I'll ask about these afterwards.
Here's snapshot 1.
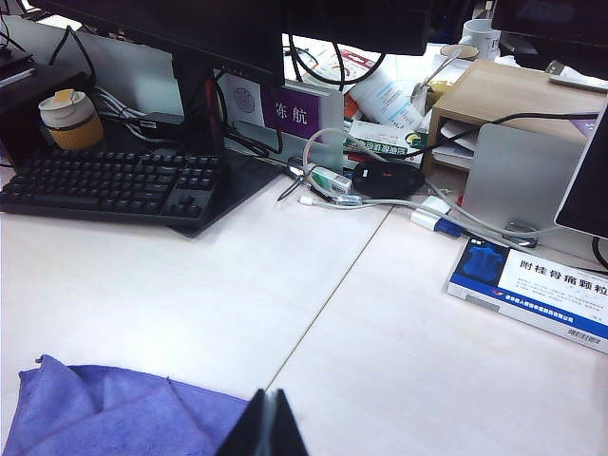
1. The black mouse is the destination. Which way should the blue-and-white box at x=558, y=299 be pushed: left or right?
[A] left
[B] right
A
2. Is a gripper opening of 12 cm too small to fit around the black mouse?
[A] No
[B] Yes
A
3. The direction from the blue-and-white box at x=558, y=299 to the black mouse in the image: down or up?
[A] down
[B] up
B
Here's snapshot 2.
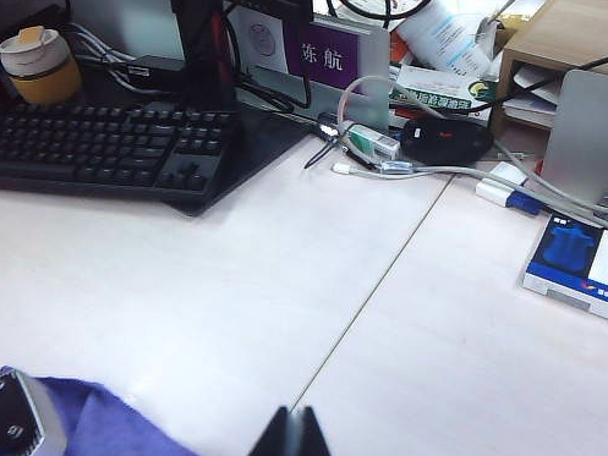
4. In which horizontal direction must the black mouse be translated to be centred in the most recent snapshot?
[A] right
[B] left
B
